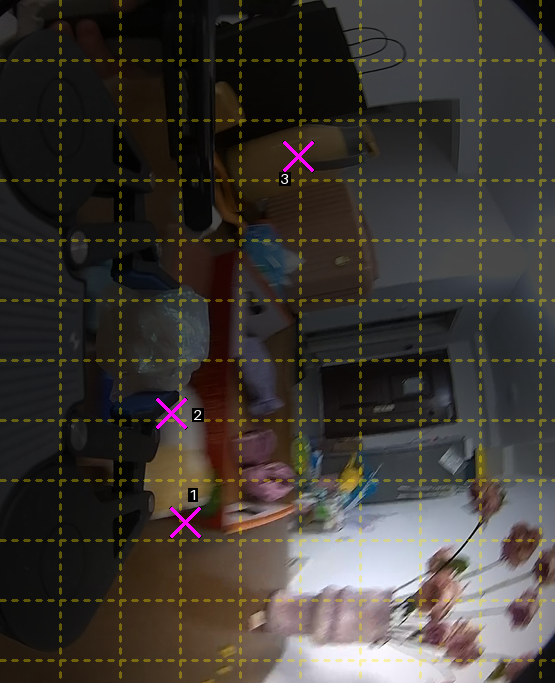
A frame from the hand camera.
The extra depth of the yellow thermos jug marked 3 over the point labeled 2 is 0.28m.
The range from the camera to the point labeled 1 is 0.28m.
